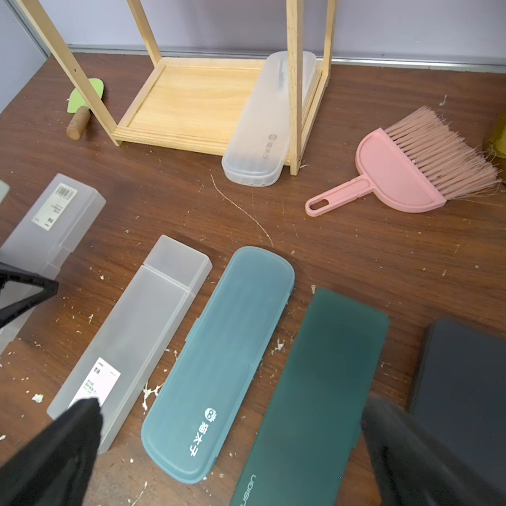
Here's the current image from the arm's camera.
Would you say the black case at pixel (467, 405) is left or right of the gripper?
right
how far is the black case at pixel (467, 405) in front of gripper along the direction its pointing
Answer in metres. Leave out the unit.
0.088
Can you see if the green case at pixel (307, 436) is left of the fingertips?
no
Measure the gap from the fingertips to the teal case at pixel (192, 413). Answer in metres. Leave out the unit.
0.197
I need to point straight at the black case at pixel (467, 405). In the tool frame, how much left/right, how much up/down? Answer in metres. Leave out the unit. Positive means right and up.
(0.191, -0.109)
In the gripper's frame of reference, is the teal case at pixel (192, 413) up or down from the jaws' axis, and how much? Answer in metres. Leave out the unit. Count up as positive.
-0.158
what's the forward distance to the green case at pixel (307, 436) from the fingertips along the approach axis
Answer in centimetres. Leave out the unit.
8.6
